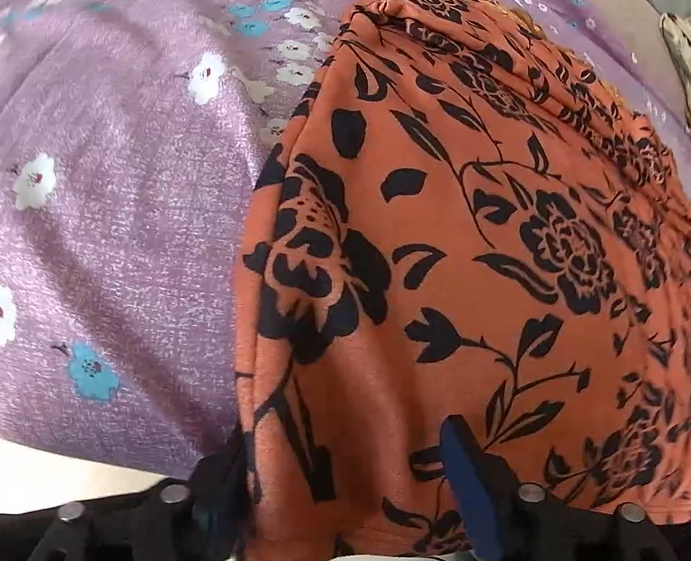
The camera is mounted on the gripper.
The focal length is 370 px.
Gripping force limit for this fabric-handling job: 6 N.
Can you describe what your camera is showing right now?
An orange piece of fabric with a dark floral pattern lies on a purple cloth printed with white and blue flowers, with the gripper's dark fingers at the bottom edge.
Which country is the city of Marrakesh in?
Morocco
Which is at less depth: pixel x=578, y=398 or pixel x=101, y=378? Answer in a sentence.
It's pixel x=101, y=378.
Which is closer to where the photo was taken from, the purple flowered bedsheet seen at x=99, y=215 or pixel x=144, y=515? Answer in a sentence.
Pretty sure it's pixel x=144, y=515.
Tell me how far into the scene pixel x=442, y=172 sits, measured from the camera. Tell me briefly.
0.148 m or so.
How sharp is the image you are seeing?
Slightly soft, but clear enough
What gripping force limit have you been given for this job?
My gripping force limit is 6 N.
